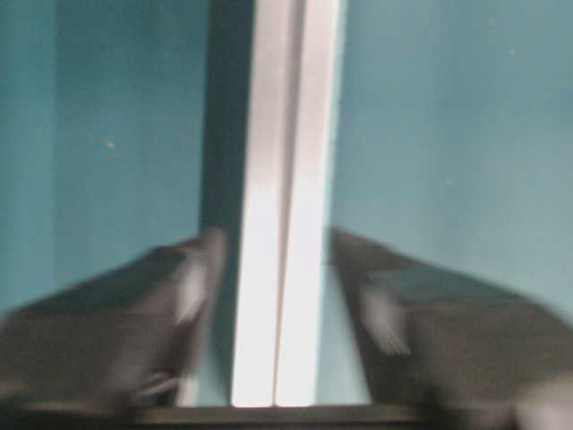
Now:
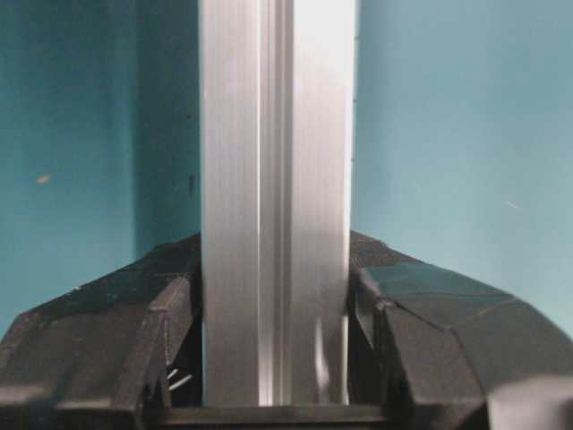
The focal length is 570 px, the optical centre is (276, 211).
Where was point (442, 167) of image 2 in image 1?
[405, 154]
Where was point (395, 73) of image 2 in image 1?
[374, 85]
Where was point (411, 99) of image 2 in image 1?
[385, 105]
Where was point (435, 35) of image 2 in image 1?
[404, 60]
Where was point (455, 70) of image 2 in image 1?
[417, 86]
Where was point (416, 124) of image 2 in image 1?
[388, 123]
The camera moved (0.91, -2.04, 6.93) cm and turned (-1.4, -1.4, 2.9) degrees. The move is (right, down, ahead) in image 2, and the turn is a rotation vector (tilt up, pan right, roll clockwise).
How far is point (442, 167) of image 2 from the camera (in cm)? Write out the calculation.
Same point in image 1: (405, 154)
Lens distortion: small
Without the rotation = (405, 154) rotated by (1.4, 1.4, -2.9) degrees = (417, 133)
Disparity in y = 133 − 167 = -34 px
Pixels from centre = 133 − 211 = -78 px
Depth = (focal length × move down − pixels from centre × move ahead) / disparity = (570 × (-2.04) − (-78) × 6.93) / (-34) = (-1162.8 − (-540.54)) / (-34) = -622.26 / (-34) = 18.3 cm
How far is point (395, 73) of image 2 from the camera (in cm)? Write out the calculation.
Same point in image 1: (374, 85)
Lens distortion: small
Without the rotation = (374, 85) rotated by (1.4, 1.4, -2.9) degrees = (382, 65)
Disparity in x = 382 − 395 = -13 px
Pixels from centre = 382 − 276 = 106 px
Depth = (focal length × move right − pixels from centre × move ahead) / disparity = (570 × 0.91 − 106 × 6.93) / (-13) = (518.7 − 734.58) / (-13) = -215.88 / (-13) = 16.6 cm
